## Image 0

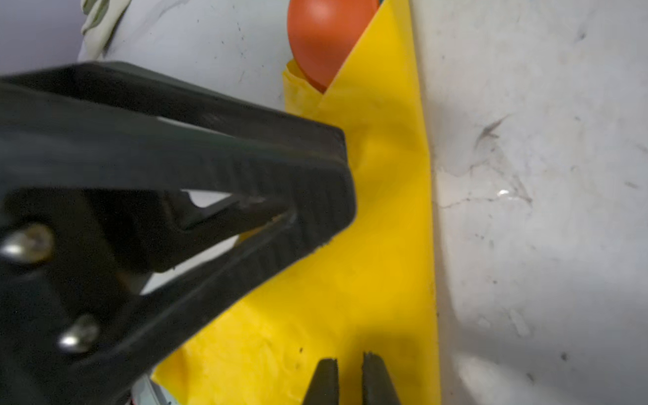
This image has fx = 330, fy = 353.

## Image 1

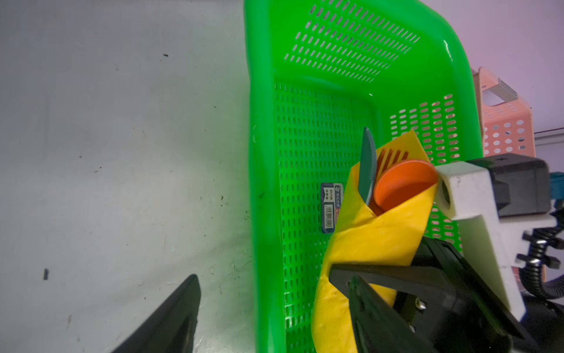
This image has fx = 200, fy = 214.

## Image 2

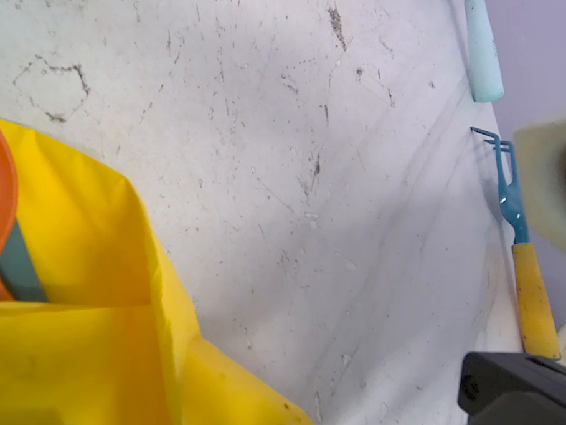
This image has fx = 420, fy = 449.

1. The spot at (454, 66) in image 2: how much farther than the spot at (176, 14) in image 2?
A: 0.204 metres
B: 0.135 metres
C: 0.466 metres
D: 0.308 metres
D
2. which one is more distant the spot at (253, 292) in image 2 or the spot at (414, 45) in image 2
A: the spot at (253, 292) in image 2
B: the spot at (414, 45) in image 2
B
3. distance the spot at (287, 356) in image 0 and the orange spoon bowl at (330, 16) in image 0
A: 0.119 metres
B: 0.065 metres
A
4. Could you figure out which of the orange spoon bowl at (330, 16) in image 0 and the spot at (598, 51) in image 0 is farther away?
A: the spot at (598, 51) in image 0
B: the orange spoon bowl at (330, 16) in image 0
B
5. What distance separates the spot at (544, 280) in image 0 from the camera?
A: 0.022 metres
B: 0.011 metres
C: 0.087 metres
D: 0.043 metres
C
